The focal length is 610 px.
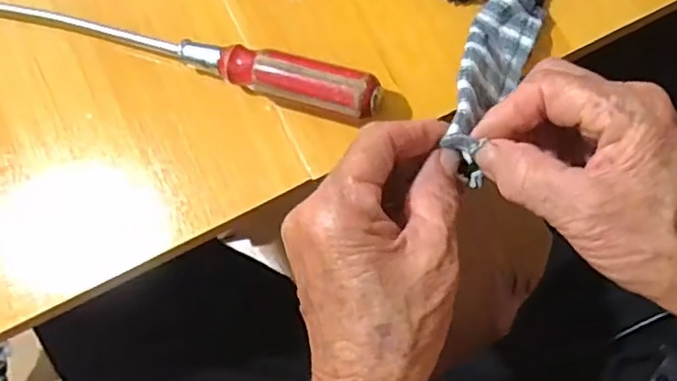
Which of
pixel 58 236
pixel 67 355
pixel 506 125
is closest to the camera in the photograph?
pixel 506 125

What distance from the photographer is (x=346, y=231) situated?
0.774ft

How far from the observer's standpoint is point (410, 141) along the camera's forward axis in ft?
0.862

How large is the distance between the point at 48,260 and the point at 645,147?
0.298m

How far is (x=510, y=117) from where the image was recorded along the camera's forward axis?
9.99 inches

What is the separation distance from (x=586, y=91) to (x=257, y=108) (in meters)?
0.184

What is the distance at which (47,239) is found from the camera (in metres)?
0.351

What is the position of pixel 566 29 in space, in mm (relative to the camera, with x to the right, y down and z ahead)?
(129, -91, 330)

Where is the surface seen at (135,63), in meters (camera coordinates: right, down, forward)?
(-0.108, -0.069, 0.369)

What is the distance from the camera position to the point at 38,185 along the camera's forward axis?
1.192 feet

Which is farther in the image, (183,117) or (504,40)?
(183,117)

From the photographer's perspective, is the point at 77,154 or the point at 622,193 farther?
the point at 77,154

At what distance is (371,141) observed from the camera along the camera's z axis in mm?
253

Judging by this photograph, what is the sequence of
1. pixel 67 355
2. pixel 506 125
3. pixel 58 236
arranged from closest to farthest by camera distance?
pixel 506 125 < pixel 58 236 < pixel 67 355

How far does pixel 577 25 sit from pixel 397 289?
0.646ft

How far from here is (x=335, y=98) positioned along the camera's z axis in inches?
12.56

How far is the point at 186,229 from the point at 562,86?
0.210m

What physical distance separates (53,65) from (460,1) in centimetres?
23.0

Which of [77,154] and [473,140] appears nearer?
[473,140]

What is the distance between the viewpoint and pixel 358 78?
0.316 metres

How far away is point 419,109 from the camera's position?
334 mm

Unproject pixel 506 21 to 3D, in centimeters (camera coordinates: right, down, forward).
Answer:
(9.1, -9.1, 32.1)

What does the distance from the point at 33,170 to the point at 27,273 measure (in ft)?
0.184
